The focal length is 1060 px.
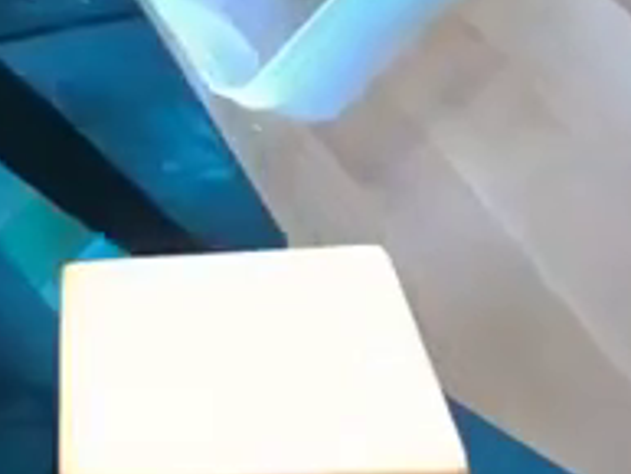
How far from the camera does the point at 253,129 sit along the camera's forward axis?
20.73 inches

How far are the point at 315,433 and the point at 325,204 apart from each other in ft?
1.343

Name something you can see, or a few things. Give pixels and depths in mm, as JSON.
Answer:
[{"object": "orange cube", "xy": [259, 462], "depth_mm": 82}]

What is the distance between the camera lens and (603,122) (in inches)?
17.09

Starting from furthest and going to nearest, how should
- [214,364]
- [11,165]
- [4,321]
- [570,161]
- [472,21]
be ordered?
[472,21]
[570,161]
[4,321]
[11,165]
[214,364]

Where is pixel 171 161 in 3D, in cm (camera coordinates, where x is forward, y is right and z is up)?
(11.3, -1.6, 0.8)

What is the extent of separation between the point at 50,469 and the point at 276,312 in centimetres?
2.4

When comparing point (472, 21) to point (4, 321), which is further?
point (472, 21)

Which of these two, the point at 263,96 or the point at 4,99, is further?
the point at 263,96

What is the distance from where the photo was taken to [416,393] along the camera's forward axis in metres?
0.088

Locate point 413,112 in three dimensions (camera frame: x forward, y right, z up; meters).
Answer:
(0.481, 0.041, 0.054)

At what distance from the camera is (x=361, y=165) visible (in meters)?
0.487

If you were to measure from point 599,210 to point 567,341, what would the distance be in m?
0.051

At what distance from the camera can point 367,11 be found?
45.1 cm

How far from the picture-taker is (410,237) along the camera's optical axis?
0.464 metres

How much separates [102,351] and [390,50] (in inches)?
15.96

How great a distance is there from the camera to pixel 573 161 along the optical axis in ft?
1.431

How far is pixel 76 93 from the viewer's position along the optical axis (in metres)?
0.110
